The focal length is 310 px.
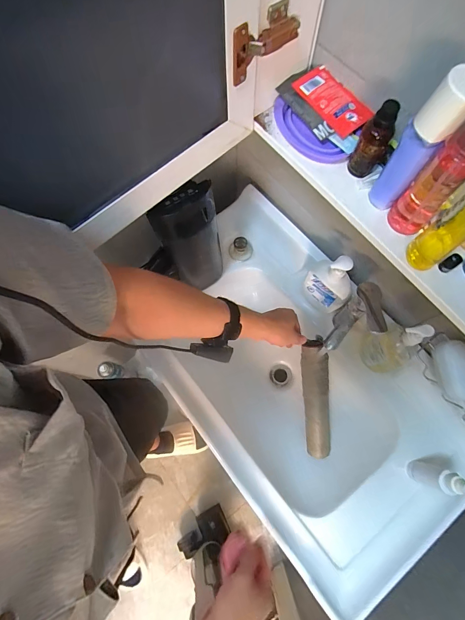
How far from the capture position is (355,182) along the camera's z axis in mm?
427

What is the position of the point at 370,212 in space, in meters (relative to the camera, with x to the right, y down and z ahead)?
(0.185, -0.132, 0.421)

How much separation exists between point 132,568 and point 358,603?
98.1 centimetres

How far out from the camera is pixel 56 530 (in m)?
0.25

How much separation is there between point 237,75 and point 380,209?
0.793ft

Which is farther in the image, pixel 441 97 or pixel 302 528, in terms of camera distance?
pixel 302 528

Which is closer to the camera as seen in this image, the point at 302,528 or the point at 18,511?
the point at 18,511

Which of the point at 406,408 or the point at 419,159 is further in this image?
the point at 406,408

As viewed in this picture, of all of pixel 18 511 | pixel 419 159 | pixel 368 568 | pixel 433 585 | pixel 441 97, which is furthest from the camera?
pixel 433 585

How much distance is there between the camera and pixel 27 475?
0.21 meters

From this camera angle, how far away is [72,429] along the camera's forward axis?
263 mm

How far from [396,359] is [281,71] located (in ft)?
1.73

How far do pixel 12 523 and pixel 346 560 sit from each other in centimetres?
62.0

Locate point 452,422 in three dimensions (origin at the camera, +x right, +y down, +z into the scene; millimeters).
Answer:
(440, 226, 626)

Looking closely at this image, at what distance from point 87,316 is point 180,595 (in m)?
1.40

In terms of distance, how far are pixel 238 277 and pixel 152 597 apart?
1.28 meters

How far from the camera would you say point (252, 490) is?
2.045ft

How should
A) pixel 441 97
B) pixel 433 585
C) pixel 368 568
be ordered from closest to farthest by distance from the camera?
pixel 441 97
pixel 368 568
pixel 433 585

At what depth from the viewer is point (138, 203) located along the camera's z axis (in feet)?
1.32

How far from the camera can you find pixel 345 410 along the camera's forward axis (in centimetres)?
73.9

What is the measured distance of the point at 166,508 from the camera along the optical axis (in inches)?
49.92

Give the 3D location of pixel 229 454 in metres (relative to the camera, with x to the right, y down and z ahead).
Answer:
(-0.007, 0.306, 0.663)

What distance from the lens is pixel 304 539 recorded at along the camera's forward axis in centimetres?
59.6
